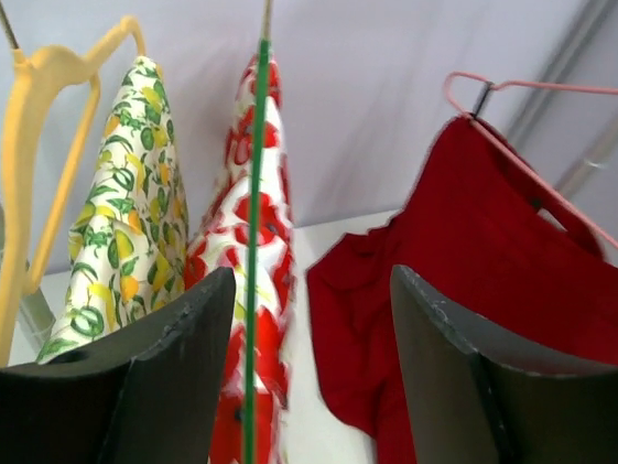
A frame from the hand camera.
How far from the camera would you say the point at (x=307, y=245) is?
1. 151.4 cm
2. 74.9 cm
2
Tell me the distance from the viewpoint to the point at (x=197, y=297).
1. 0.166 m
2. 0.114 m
2
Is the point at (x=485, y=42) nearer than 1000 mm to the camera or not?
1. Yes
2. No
1
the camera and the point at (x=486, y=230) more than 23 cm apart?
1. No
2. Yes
2
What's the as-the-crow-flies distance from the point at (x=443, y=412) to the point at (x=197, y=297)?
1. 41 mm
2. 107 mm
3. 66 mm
3
